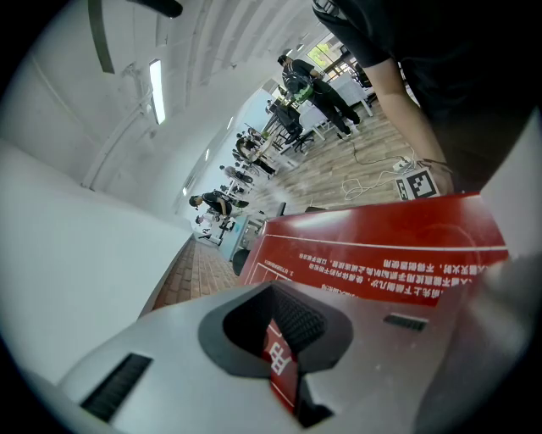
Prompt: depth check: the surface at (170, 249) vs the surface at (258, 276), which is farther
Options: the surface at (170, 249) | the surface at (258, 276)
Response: the surface at (170, 249)

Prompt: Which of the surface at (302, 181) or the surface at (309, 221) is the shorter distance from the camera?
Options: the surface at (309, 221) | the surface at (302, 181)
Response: the surface at (309, 221)

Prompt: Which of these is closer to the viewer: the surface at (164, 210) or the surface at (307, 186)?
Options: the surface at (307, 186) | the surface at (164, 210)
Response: the surface at (307, 186)

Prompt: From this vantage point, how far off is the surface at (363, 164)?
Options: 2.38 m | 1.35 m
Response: 1.35 m

